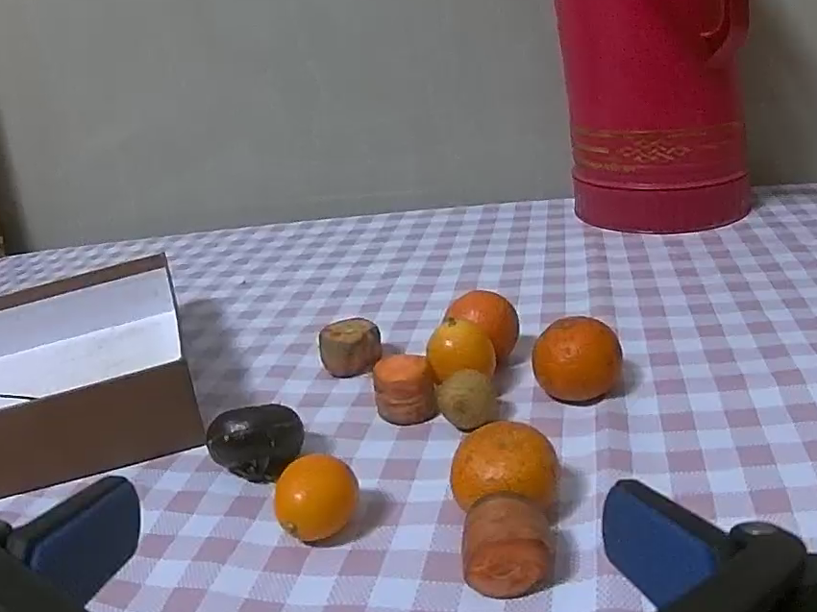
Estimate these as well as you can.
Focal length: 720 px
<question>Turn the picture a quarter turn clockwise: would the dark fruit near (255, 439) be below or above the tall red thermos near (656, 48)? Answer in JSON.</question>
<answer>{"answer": "above"}</answer>
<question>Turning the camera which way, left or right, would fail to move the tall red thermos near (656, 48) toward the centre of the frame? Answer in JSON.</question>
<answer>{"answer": "left"}</answer>
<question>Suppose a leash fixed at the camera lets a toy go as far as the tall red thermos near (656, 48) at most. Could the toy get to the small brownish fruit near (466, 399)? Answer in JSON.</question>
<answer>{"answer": "yes"}</answer>
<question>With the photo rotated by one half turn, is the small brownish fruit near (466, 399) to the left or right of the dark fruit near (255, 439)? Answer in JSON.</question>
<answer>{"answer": "left"}</answer>
